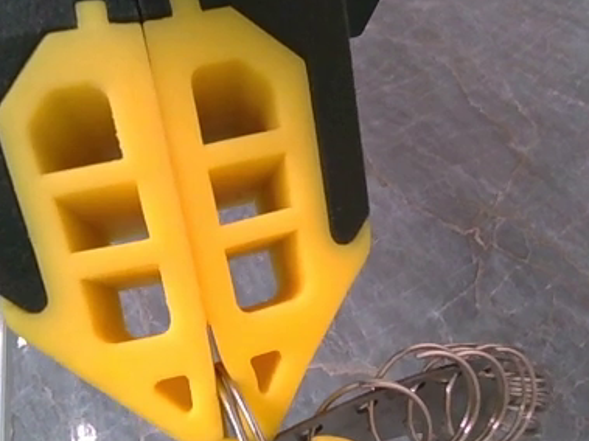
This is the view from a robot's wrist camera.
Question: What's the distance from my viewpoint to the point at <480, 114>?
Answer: 0.365 m

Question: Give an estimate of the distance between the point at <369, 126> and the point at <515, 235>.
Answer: 0.112 m

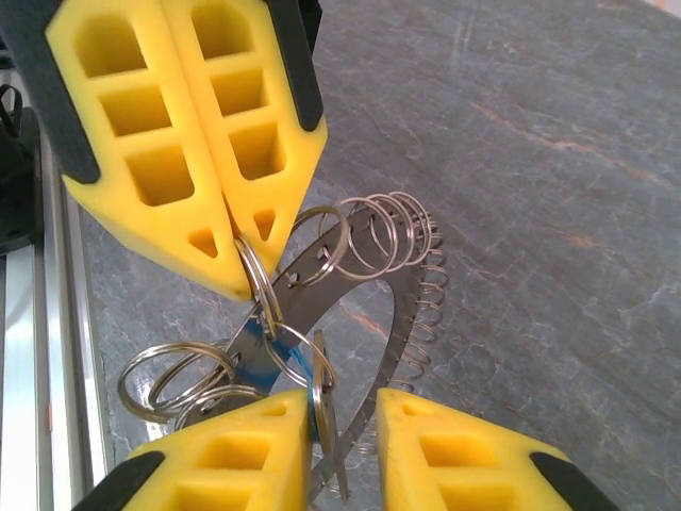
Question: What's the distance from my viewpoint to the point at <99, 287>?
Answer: 0.319 m

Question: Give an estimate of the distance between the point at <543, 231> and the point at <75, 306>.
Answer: 0.367 m

